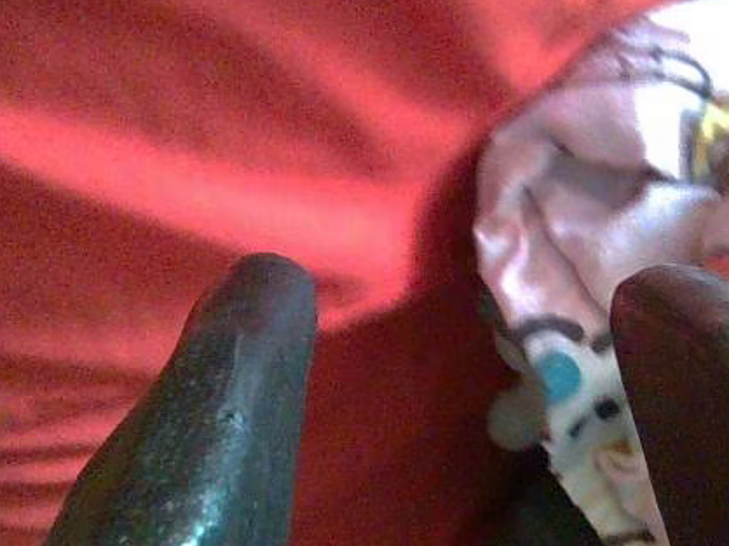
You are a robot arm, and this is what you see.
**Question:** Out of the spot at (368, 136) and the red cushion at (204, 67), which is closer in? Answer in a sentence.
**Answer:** Comparing the spot at (368, 136) and the red cushion at (204, 67), the smaller distance from the camera belongs to the red cushion at (204, 67).

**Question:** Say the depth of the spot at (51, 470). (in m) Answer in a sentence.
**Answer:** Seen from the camera, the spot at (51, 470) lies at a depth of 0.272 m.

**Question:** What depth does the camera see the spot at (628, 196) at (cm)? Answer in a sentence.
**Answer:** From the viewpoint of this photo, the spot at (628, 196) is 32.2 cm away.

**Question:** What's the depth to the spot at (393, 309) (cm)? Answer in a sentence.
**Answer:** The camera sees the spot at (393, 309) at a depth of 33.9 cm.

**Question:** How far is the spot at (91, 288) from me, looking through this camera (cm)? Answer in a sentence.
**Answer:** The spot at (91, 288) lies at roughly 20.0 cm from the camera.

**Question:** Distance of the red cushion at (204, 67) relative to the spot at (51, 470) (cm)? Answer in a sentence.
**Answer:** Taking depth into account, the spot at (51, 470) and the red cushion at (204, 67) are 18.4 cm apart.

